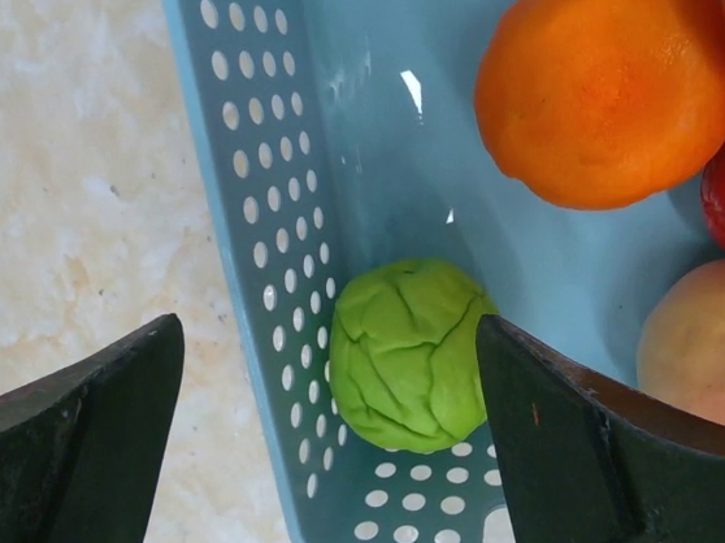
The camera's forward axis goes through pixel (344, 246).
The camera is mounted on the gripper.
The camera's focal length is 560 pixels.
> State the position of the green apple relative to the fingertips of the gripper as x, y, z values in centimetres, with the camera axes being x forward, y left, z up.
3.2, -2.3, -1.4
